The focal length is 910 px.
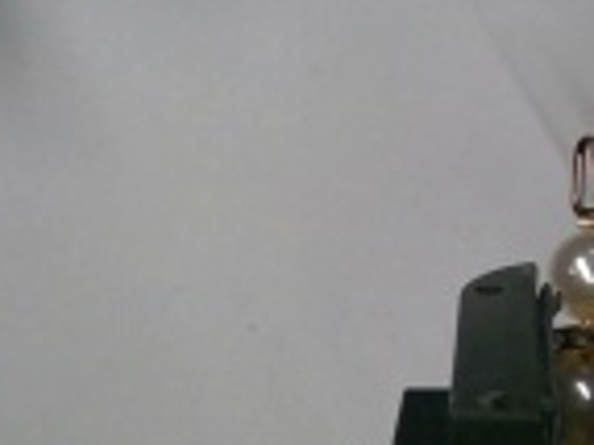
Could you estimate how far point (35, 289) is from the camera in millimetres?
249

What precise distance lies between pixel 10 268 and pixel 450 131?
0.120m

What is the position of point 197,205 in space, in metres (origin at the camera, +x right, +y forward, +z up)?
(-0.024, 0.247, 0.004)

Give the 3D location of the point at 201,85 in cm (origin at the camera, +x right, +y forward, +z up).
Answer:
(-2.5, 26.3, 3.8)

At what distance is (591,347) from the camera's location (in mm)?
89

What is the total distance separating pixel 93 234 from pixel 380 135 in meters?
0.079

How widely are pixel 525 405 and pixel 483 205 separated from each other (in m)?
0.156

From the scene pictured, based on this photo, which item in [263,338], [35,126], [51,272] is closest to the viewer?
[263,338]

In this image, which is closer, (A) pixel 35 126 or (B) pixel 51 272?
(B) pixel 51 272

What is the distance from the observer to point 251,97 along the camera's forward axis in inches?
10.13

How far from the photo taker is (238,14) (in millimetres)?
271

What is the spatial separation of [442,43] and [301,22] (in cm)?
4.2

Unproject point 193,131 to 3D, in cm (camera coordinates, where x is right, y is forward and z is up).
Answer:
(-2.6, 25.7, 2.4)

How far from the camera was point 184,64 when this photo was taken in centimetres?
26.8

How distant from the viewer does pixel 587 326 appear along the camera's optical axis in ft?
0.294

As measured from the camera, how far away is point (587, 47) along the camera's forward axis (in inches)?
9.26

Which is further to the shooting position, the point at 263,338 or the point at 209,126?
the point at 209,126

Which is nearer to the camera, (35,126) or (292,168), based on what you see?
(292,168)

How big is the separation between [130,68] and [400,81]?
0.078 metres

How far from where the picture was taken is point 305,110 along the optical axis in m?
0.251

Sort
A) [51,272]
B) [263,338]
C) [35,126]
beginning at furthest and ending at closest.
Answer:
1. [35,126]
2. [51,272]
3. [263,338]

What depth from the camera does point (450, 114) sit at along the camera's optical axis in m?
0.238

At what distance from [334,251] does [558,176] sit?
2.35 inches
